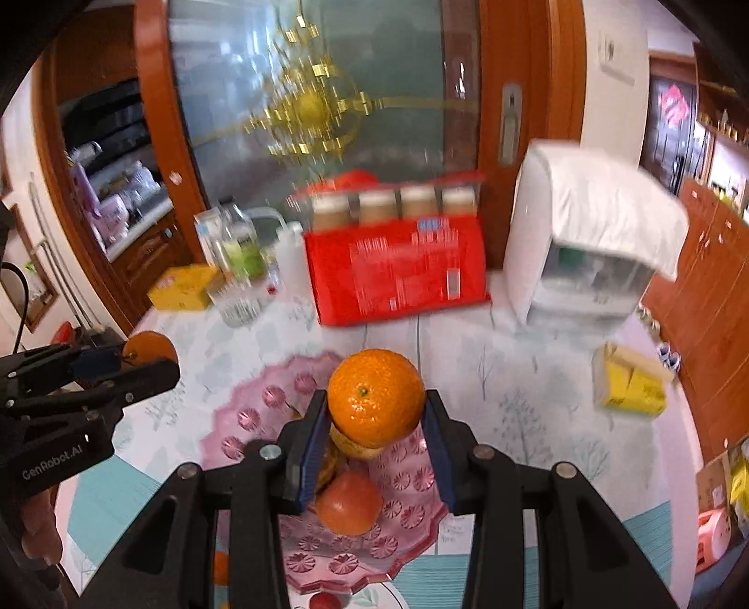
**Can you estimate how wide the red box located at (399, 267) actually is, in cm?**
15cm wide.

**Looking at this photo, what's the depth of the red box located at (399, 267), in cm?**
42cm.

